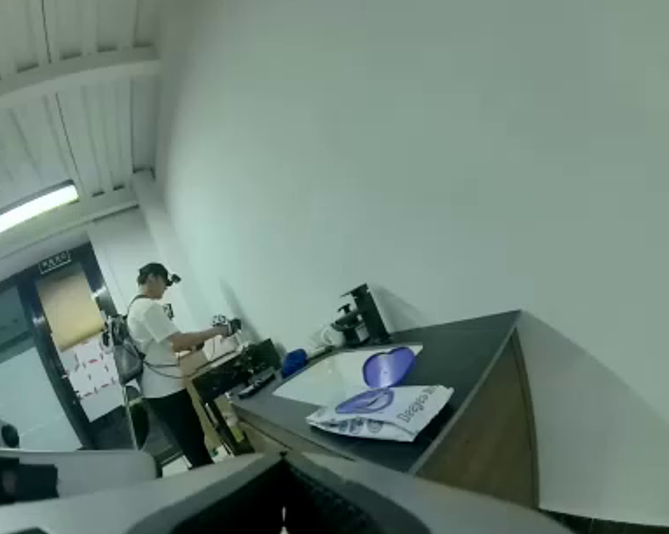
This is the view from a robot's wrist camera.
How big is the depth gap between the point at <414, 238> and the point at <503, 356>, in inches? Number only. 9.0
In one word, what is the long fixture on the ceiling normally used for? Lighting
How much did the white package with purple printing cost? I can't tell from the photo what the package cost.
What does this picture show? A tilted view of a room with a dark-topped counter holding a white package, a purple item and a black device, while a person in a cap and white shirt stands at a table further back.
